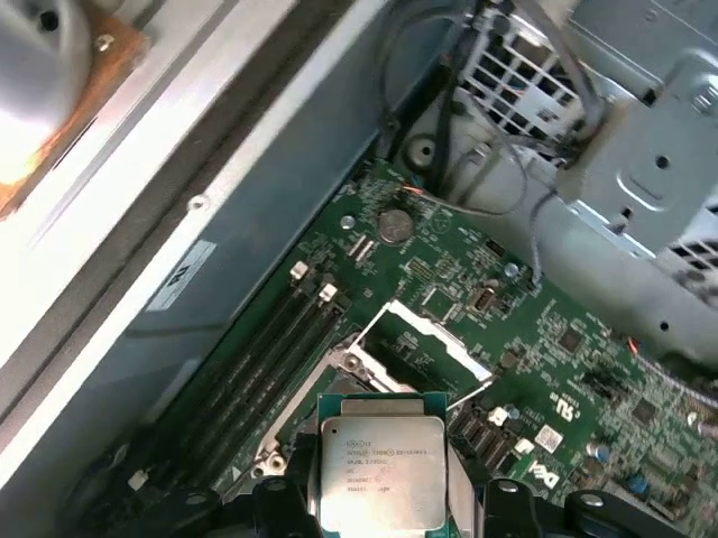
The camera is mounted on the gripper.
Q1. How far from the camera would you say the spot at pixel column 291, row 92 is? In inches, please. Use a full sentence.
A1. From the viewpoint of this photo, the spot at pixel column 291, row 92 is 4.6 in away.

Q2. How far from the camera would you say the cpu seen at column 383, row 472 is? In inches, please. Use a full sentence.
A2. From the viewpoint of this photo, the cpu seen at column 383, row 472 is 5.6 in away.

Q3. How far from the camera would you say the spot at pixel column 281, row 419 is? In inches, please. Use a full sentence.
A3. From the viewpoint of this photo, the spot at pixel column 281, row 419 is 10.0 in away.

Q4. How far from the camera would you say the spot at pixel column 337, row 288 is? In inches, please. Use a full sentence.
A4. From the viewpoint of this photo, the spot at pixel column 337, row 288 is 9.6 in away.

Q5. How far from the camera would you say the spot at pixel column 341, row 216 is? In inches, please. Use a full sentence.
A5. From the viewpoint of this photo, the spot at pixel column 341, row 216 is 10.5 in away.

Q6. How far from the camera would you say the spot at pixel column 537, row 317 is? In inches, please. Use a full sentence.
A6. From the viewpoint of this photo, the spot at pixel column 537, row 317 is 10.3 in away.

